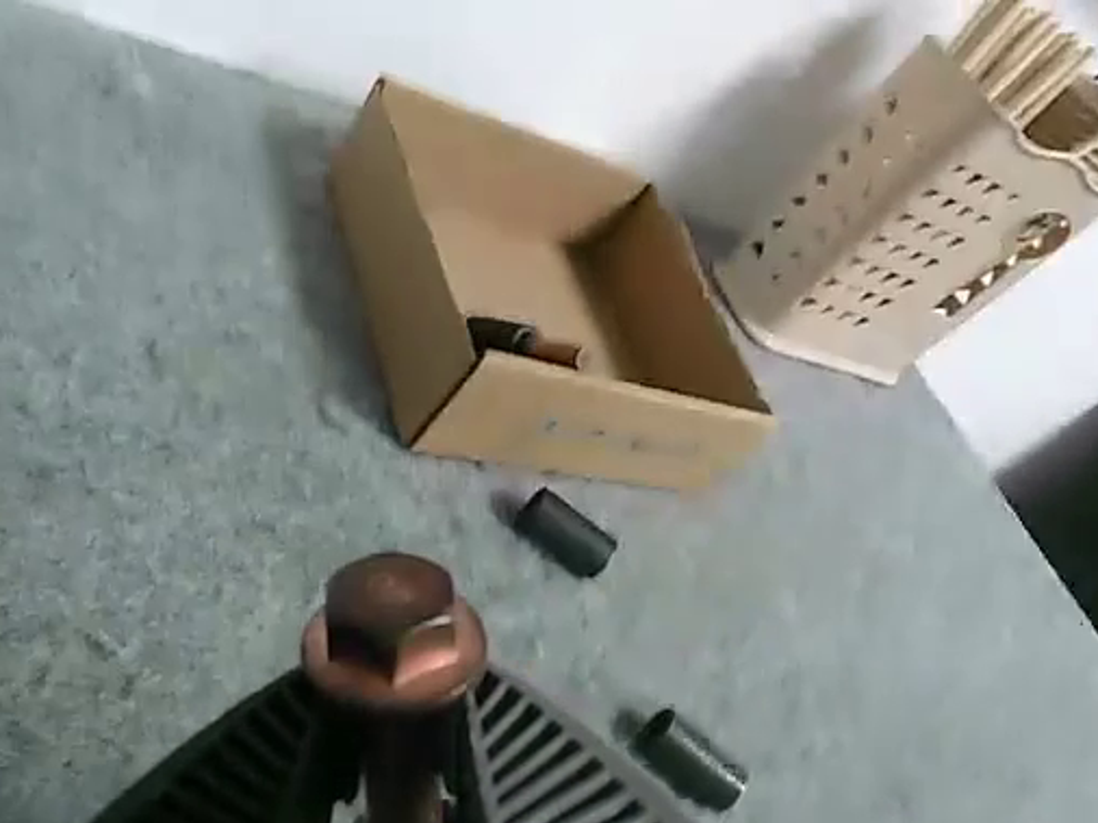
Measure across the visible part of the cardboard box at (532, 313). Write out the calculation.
Actual size ~ 21.1 cm
Opposite edges: (348, 244), (764, 402)
Size in pixels = sqrt((764 - 348)**2 + (402 - 244)**2) = 445 px
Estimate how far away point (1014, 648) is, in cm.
55.8
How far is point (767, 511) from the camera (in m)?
0.510
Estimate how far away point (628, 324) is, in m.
0.546
